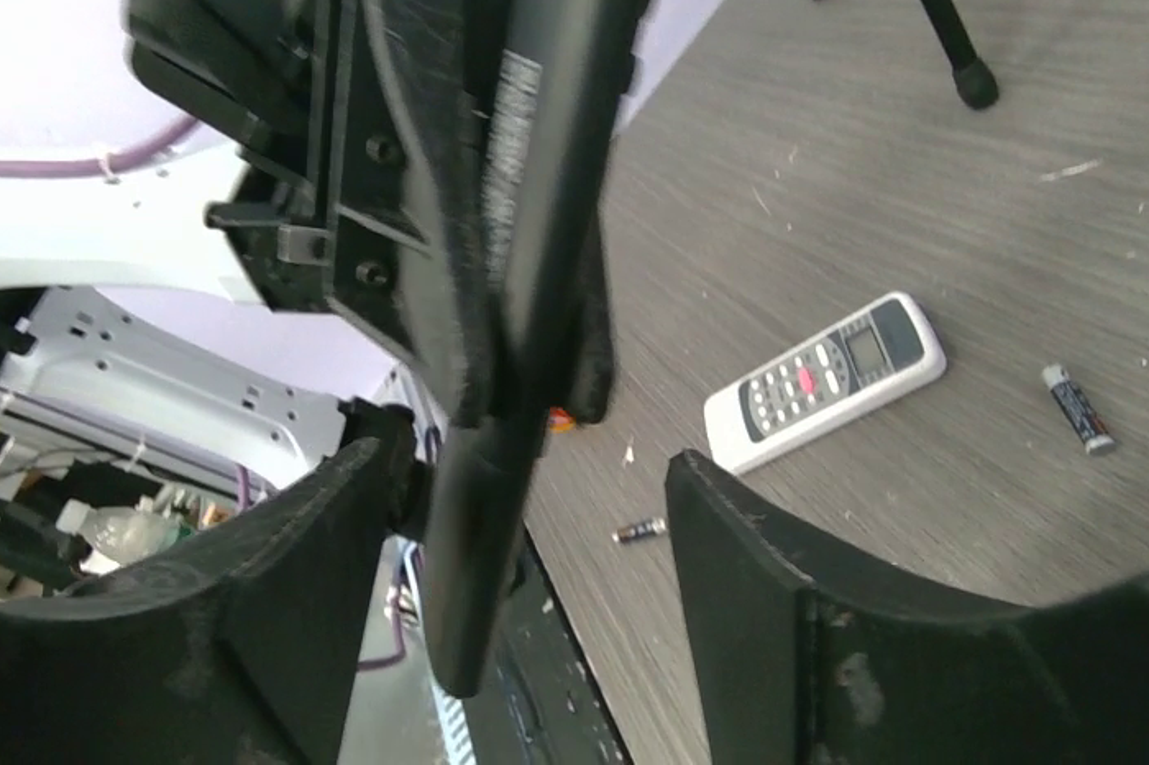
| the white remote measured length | 13.3 cm. |
